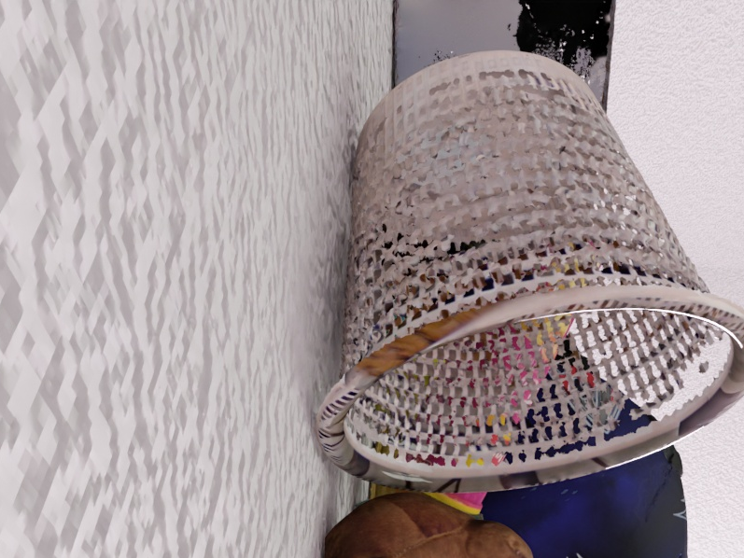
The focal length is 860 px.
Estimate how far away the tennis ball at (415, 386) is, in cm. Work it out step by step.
Opposite edges: (365, 397), (454, 397)
True size ≈ 6.8 cm
Apparent size = 454 − 365 = 89 px
Distance from the camera = focal length × true size ÷ apparent size = 860 × 6.8 ÷ 89 = 65.7 cm
